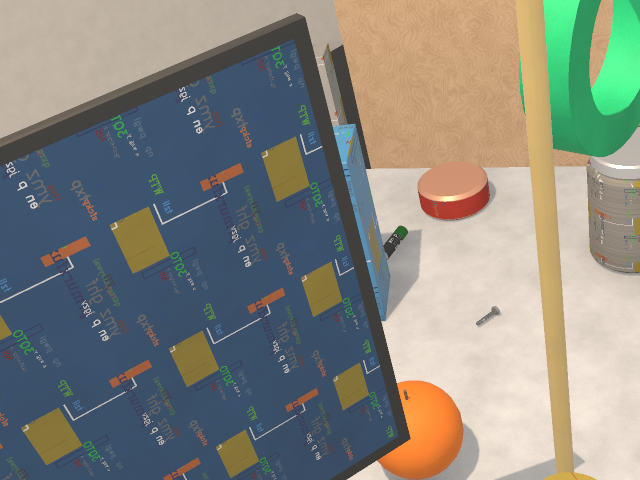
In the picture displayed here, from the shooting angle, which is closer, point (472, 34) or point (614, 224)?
point (614, 224)

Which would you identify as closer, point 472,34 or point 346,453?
point 346,453

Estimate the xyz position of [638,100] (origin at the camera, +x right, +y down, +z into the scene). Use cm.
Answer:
(16.4, -7.2, 39.7)

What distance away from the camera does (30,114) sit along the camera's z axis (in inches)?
119.46

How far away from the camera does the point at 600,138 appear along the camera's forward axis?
1.226ft

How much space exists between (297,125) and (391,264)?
49.6 centimetres

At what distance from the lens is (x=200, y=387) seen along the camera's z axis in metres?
0.449

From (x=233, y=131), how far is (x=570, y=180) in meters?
0.647

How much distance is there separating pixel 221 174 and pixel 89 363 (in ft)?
0.400

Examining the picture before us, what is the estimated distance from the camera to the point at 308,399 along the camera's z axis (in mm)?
496

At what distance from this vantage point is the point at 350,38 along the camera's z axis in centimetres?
127.1

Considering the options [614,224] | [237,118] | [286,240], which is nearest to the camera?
[237,118]

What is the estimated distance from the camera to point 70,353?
39.8cm

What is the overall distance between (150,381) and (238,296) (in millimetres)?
68

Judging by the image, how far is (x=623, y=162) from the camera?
2.349 ft

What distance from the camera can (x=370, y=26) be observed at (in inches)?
49.03

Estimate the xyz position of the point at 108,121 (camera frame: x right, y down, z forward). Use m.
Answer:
(-0.098, -0.055, 0.356)

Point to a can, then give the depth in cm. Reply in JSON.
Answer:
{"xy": [453, 190], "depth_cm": 91.3}
